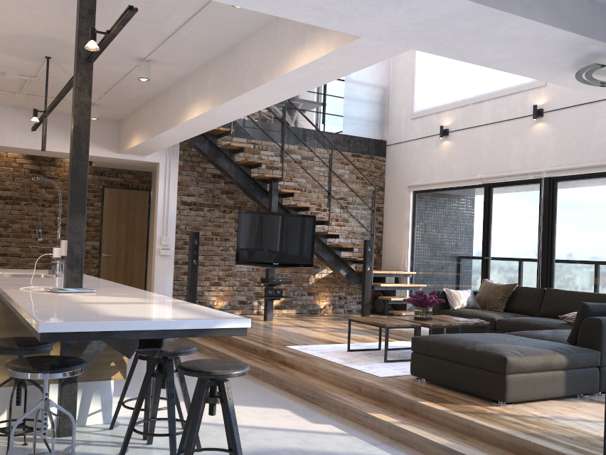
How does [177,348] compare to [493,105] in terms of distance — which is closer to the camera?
[177,348]

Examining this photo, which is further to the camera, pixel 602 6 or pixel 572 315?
pixel 572 315

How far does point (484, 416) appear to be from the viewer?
397 centimetres

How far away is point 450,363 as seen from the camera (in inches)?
185

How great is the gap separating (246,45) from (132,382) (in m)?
2.99

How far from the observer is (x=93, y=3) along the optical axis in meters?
3.94

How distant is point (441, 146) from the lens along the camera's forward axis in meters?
9.66

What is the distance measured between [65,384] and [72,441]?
92cm

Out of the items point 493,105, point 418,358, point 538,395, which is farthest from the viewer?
point 493,105

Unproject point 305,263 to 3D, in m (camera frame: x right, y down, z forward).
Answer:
(0.04, 0.51, 8.95)

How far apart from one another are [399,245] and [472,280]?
1.68m

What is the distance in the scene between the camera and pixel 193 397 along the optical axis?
309cm

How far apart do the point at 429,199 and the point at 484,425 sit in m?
6.42

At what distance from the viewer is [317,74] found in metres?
4.39

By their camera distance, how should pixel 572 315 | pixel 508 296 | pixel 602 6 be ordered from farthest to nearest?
pixel 508 296, pixel 572 315, pixel 602 6

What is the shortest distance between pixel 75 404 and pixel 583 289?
19.6ft

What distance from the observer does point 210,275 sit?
9241mm

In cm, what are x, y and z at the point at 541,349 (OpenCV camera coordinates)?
(171, 87, 454)

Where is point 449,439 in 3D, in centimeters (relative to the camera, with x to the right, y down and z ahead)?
(88, 128, 378)

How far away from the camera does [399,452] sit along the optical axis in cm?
382

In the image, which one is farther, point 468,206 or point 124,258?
point 124,258

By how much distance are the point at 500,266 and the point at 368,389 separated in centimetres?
447

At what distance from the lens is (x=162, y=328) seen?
2408 millimetres
